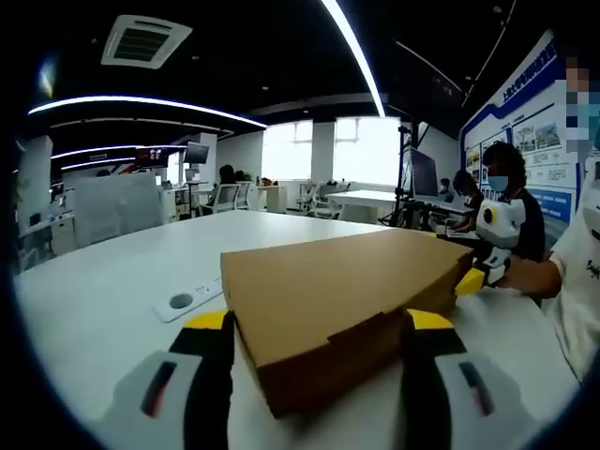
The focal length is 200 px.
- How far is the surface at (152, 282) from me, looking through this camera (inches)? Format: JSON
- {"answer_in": 10.2}
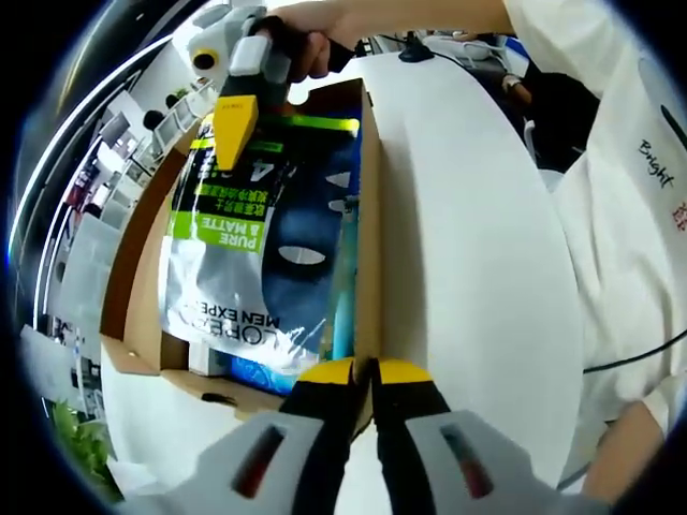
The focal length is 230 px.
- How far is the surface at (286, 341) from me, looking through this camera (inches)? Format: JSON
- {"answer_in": 4.4}
